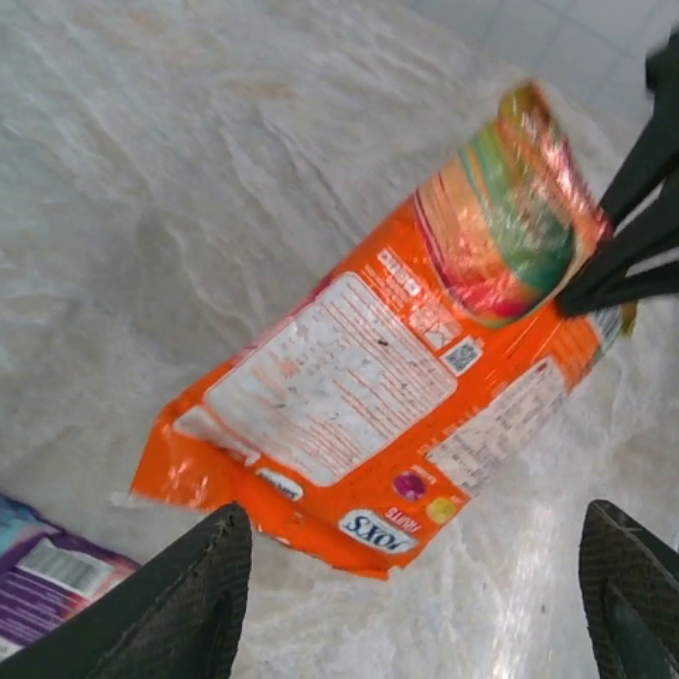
Q: the packet seen at 355,427 less than 2.3 inches from the end effector fingertips
Answer yes or no.
A: no
